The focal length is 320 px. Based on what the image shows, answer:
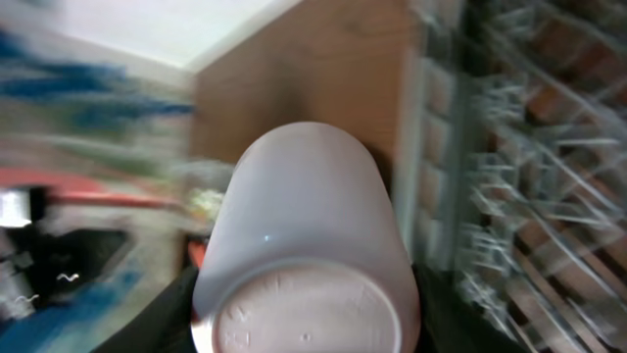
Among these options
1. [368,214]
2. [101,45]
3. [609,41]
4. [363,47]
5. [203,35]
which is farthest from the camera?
[101,45]

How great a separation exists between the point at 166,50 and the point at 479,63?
874 mm

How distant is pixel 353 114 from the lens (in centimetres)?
43.2

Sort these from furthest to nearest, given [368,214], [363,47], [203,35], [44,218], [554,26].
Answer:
[203,35]
[363,47]
[44,218]
[554,26]
[368,214]

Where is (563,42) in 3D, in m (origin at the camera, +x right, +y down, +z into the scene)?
(0.191, -0.100, 0.238)

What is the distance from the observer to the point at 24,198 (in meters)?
0.325

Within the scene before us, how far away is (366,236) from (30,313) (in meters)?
0.386

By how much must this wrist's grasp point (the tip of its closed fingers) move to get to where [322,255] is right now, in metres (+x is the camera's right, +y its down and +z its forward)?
(0.003, -0.017, -0.026)

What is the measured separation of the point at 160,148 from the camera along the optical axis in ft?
3.193

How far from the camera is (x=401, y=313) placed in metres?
0.073

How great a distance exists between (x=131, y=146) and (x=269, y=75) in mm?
546

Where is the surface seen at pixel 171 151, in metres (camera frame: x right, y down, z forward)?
(-0.434, -0.073, 0.992)

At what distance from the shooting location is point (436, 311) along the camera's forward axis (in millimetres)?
78

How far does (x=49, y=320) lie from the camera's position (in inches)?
32.33

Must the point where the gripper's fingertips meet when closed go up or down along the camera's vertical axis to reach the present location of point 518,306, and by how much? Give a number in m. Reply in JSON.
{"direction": "down", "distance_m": 0.067}

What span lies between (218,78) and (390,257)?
87.1 centimetres

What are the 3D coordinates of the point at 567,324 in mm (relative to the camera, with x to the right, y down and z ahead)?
(178, 103, 218)

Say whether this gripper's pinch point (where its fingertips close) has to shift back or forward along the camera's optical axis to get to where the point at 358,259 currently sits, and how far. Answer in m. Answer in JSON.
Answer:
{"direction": "back", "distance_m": 0.024}

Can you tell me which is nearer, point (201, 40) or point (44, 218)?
point (44, 218)

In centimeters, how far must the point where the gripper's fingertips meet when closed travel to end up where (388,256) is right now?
3.0

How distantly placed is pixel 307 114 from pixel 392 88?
0.171m

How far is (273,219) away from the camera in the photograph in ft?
0.257

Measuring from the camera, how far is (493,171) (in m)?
0.266

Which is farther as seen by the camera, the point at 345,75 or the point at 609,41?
the point at 345,75

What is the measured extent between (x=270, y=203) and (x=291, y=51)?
544mm

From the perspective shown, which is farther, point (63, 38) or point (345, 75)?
point (63, 38)

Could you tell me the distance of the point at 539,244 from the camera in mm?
236
